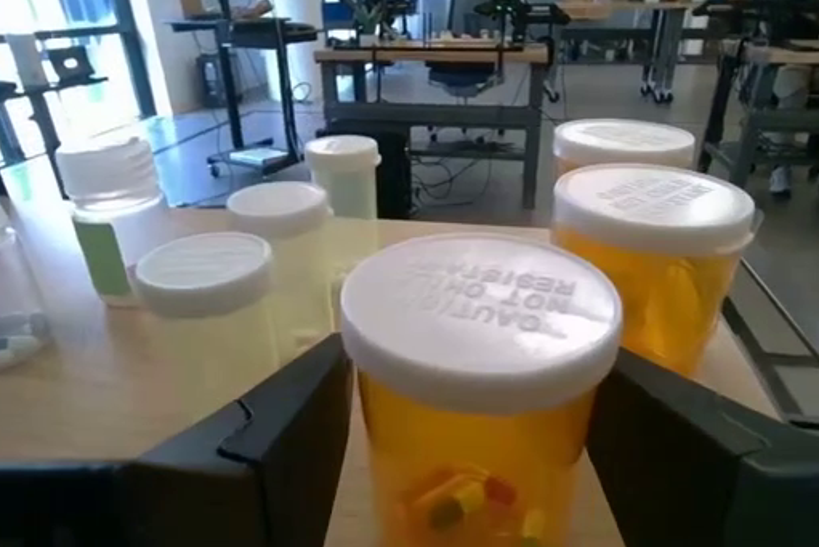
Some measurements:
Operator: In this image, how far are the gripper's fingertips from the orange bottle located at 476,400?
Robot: About 3.8 centimetres
